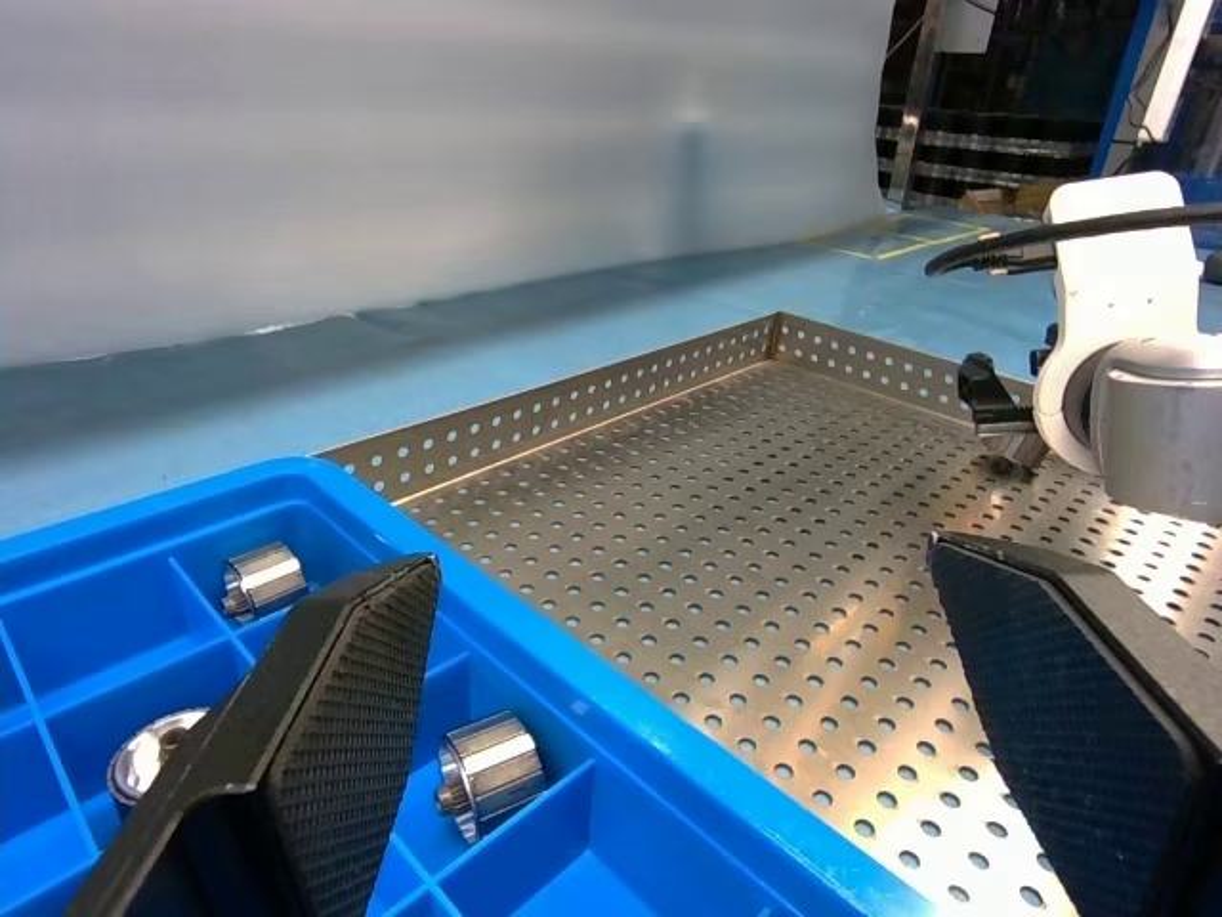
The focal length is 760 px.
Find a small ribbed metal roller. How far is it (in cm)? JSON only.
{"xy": [489, 755], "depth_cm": 20.1}
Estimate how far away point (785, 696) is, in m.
0.28
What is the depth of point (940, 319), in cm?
73.1
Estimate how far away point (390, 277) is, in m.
0.68
